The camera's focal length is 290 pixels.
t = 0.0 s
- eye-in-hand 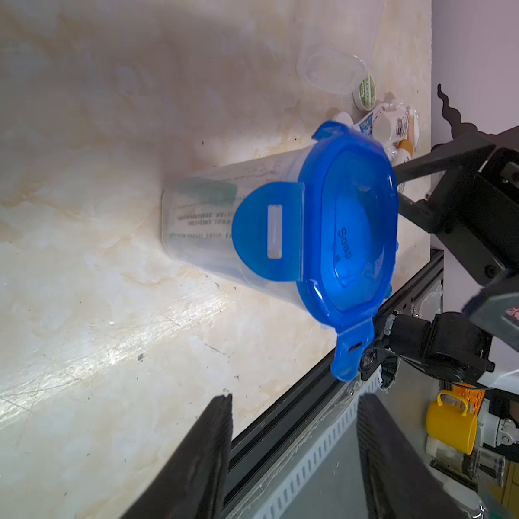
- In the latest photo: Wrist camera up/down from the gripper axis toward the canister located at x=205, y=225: Up
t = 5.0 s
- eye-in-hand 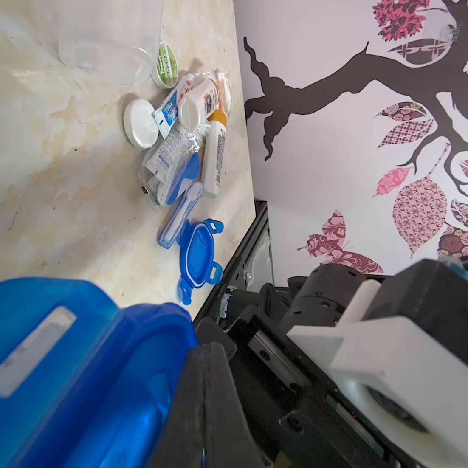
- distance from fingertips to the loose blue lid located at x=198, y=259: 31.9 cm
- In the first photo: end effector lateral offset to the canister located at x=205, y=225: Left 4.8 cm
